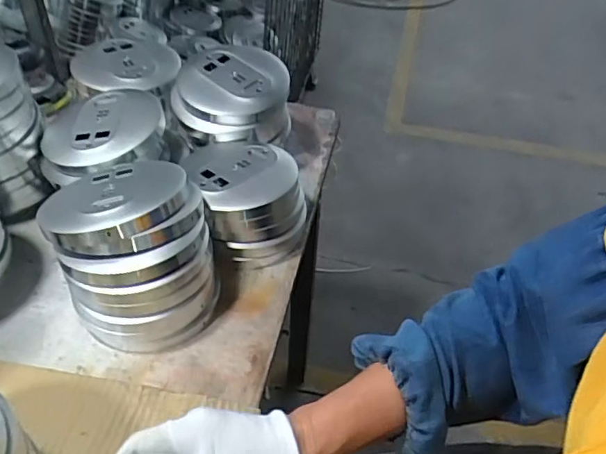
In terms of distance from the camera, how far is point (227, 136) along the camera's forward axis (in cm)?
64.9

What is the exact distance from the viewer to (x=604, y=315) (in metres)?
0.320

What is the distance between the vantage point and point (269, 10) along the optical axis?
1.374 m

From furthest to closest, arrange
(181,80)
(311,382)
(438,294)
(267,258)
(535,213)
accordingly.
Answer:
(535,213), (438,294), (311,382), (181,80), (267,258)

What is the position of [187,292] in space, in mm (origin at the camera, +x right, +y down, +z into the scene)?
(-108, 61, 506)

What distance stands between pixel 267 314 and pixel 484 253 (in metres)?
1.194

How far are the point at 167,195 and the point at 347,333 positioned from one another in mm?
952

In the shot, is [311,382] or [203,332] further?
[311,382]

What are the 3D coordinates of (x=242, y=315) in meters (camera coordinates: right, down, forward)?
(-0.061, 0.090, 0.551)

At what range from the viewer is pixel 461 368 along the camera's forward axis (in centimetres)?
37.9

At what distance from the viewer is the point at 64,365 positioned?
0.502 meters

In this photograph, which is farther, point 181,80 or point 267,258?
point 181,80

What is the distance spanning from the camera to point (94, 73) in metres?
0.666

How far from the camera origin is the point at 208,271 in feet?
1.738

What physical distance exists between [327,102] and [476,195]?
0.838 metres

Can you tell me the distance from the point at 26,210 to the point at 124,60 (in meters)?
0.225

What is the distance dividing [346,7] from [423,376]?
2.660 meters

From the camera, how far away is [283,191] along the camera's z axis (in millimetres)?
581

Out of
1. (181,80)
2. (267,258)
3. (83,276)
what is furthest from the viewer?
(181,80)

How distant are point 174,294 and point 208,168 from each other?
0.167 meters

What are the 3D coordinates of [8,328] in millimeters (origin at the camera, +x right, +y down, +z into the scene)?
(-285, 99, 527)

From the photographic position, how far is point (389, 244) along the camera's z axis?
5.237ft

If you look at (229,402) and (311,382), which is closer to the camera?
(229,402)
